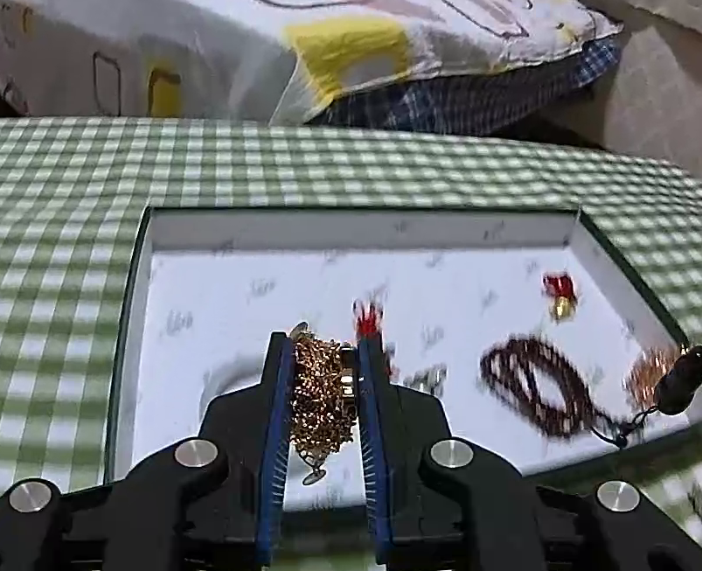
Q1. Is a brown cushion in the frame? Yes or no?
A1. No

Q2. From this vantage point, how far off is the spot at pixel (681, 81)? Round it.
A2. Around 1.44 m

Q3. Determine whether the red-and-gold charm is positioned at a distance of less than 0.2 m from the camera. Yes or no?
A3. No

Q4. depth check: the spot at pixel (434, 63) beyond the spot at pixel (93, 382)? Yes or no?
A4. Yes

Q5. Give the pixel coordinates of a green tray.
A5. (124, 353)

